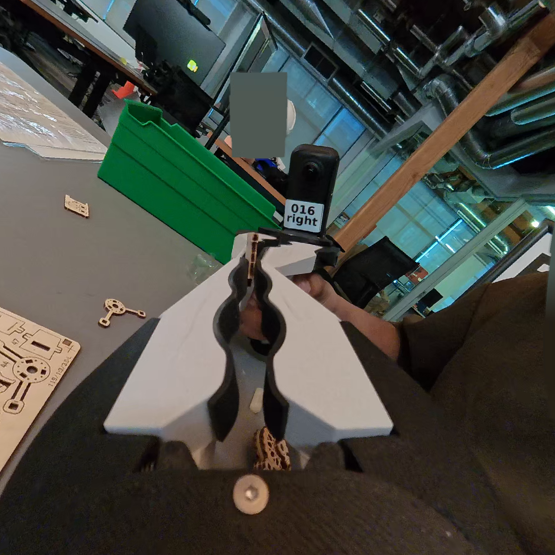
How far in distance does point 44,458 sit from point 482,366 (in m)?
0.33

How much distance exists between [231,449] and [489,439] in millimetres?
199

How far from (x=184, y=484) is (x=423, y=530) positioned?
0.04 metres

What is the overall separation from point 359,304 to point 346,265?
15.98 inches

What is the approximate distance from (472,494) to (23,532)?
0.08m

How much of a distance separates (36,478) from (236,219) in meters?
0.40

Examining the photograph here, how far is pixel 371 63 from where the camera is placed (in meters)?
4.53

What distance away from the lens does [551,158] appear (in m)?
3.33

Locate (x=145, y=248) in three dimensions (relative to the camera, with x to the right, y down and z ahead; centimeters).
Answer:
(-15.0, -3.3, 32.9)

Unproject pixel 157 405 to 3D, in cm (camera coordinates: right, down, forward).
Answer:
(-2.8, 3.0, 6.6)

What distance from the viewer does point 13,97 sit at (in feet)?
1.27

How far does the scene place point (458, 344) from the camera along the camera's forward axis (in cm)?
36.5

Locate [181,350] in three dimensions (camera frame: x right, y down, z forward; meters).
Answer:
(-0.027, 0.020, 0.081)

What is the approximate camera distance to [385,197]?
2.73m

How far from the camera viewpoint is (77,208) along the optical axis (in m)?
0.29

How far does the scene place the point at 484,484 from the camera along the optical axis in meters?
0.06

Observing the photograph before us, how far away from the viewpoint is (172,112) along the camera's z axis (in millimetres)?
2962

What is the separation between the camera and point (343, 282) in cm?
247.6
